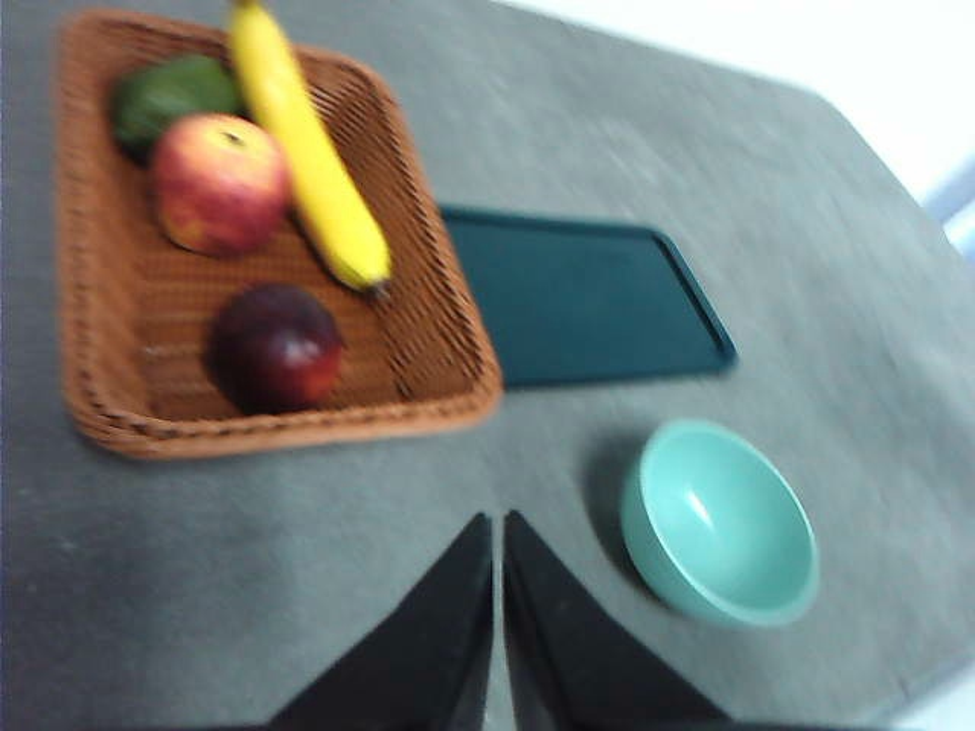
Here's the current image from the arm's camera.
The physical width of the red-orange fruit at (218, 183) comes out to 0.068 m.
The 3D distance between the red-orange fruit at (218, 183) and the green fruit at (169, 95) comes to 0.076 m.
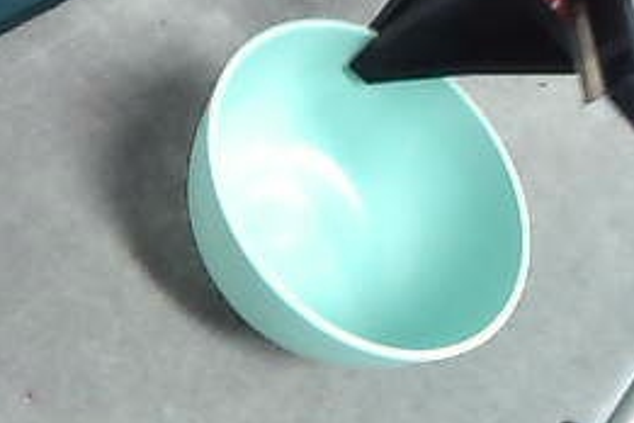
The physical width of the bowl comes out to 0.116 m.
